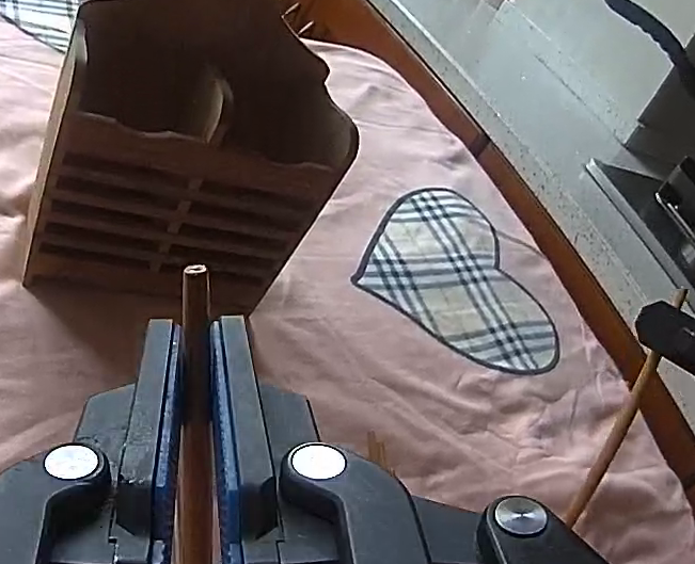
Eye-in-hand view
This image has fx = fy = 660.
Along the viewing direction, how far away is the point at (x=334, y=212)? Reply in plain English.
Estimated at 530 millimeters.
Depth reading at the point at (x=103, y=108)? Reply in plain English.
Approximately 313 millimeters.
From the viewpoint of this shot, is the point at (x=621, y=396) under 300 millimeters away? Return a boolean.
false
